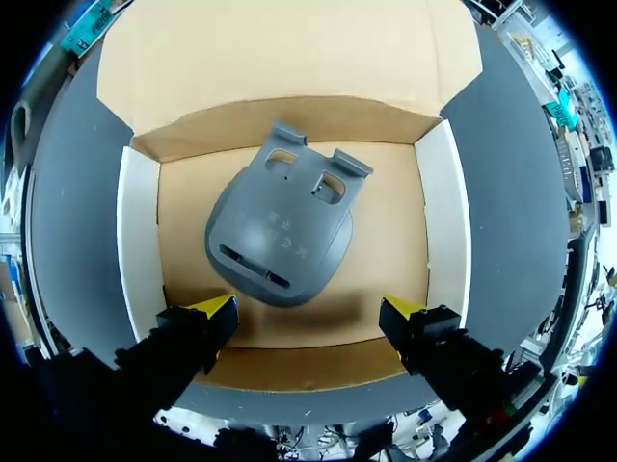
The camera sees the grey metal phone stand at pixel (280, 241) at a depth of 9.6 centimeters.
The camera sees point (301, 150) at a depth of 9.9 centimeters.
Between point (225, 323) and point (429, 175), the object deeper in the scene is point (429, 175).
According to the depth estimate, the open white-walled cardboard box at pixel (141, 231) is 10.0 centimeters from the camera.
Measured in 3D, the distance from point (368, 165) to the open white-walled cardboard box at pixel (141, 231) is 15.5 centimeters.
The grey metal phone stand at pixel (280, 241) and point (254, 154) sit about 5.9 centimeters from each other.
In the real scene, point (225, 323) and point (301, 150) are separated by 9.6 centimeters, point to point.
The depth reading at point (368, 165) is 11.9 centimeters.
